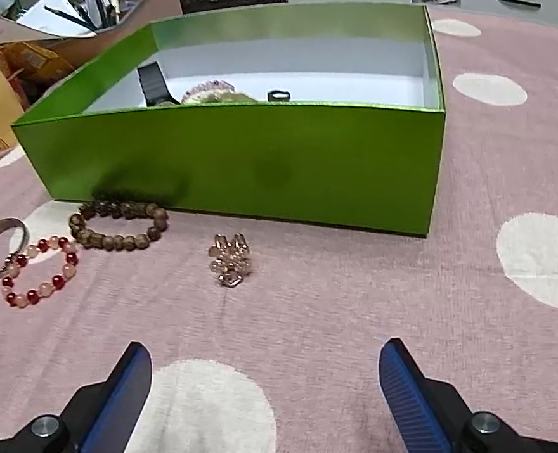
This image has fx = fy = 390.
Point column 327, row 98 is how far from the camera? 31.6 cm
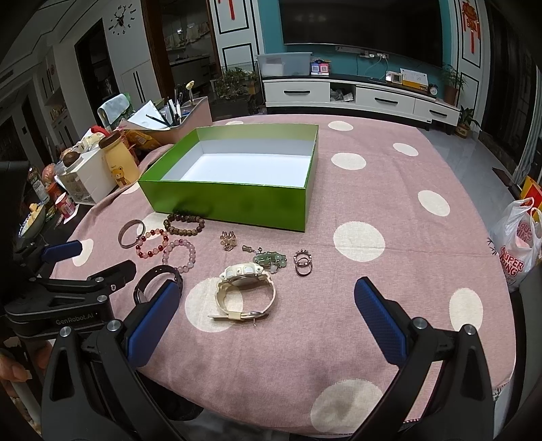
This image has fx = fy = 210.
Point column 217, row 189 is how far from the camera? 26.2 cm
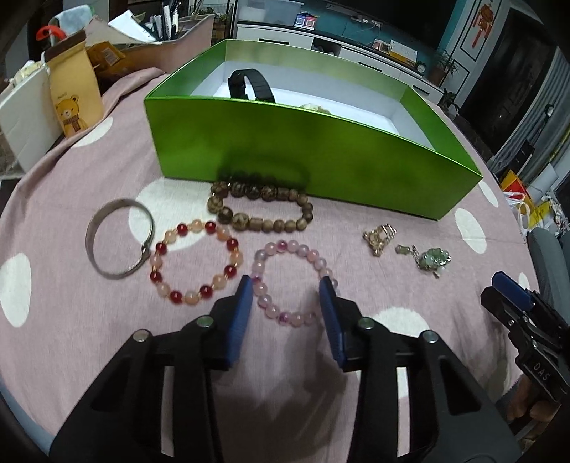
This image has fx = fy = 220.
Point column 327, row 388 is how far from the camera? 10.2 cm
